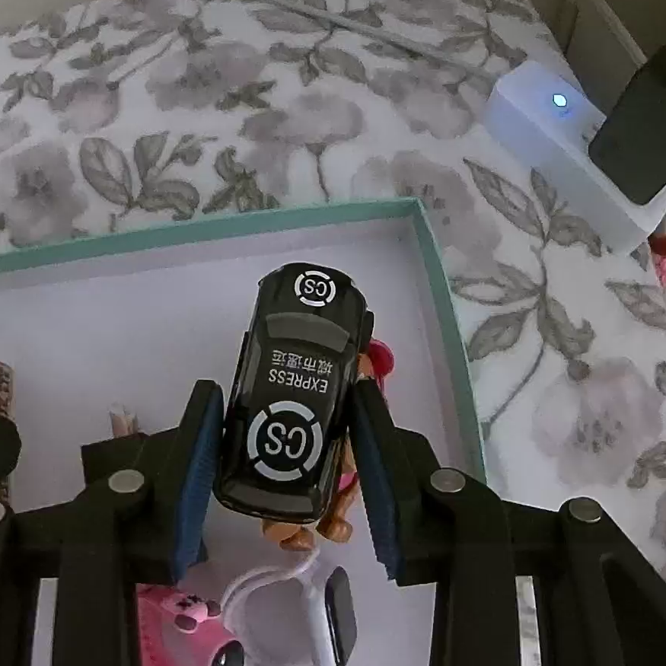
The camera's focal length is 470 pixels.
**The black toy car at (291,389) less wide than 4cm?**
Yes

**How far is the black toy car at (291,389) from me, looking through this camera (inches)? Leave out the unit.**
4.3

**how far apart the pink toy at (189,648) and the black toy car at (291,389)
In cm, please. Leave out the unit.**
10.5

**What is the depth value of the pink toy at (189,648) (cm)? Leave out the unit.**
11.8

